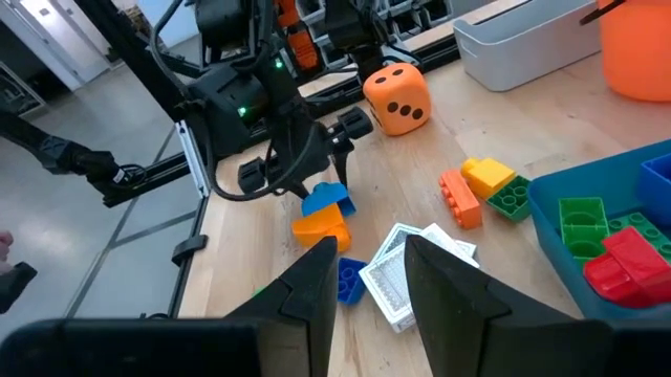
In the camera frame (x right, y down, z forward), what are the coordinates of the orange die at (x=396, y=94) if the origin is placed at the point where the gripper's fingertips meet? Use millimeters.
[74, -154, 368]
